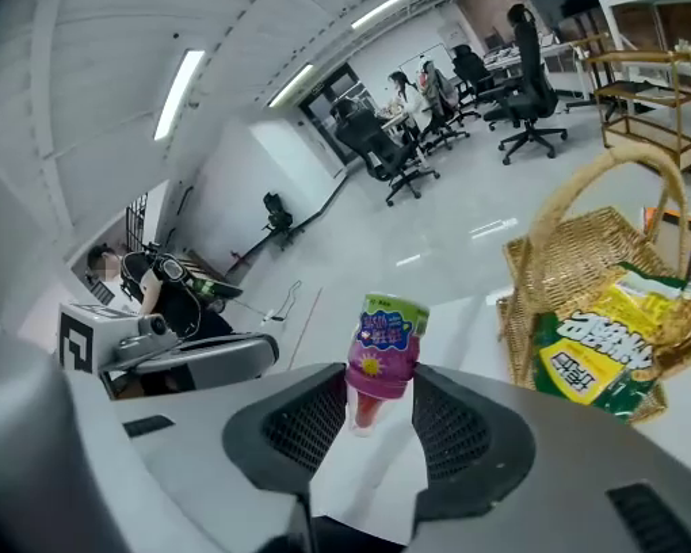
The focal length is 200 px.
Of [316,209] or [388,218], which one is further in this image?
[316,209]

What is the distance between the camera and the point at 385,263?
5.111 ft

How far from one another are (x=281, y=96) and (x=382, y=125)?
269.6cm

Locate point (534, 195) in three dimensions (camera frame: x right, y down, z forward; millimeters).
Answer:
(1167, -502, 899)

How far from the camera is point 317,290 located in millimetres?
2022

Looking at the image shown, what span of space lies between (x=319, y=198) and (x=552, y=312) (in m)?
4.766

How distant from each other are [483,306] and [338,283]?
1510 mm

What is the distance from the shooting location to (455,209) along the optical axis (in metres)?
1.367

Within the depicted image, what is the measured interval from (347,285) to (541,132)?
2.120 meters

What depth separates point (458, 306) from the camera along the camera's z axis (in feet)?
1.398

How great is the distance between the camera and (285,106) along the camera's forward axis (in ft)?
14.289

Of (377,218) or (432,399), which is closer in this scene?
(432,399)

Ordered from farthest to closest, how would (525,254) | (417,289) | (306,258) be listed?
(306,258)
(417,289)
(525,254)

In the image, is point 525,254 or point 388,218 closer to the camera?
point 525,254

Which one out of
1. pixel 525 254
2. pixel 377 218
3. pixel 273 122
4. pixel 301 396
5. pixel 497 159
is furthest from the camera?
pixel 273 122

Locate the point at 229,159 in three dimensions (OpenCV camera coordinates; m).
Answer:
(-2.557, -2.433, 3.829)

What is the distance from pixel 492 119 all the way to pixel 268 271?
400.4 centimetres

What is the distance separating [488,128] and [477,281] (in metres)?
2.599

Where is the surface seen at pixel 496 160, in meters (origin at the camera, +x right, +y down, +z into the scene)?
(1.345, -1.061, 1.388)

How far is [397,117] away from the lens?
187.7 cm

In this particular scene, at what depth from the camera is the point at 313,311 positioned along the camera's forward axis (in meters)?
1.816

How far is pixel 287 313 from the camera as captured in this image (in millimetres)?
2131

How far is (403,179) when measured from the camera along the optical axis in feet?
6.778
